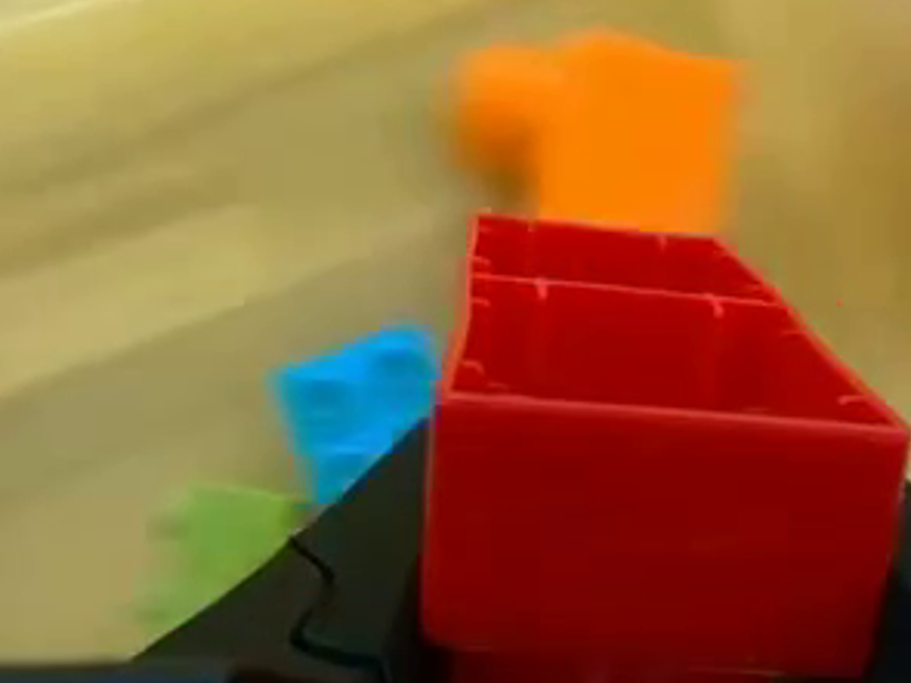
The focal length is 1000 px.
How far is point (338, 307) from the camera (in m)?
0.233
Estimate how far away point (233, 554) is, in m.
0.206
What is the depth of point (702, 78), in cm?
21.7
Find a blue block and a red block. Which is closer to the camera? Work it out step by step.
Blue block: pixel (356, 394), depth ≈ 20.8 cm
Red block: pixel (665, 452), depth ≈ 6.7 cm
Comparison: 6.7 < 20.8
Closer: red block
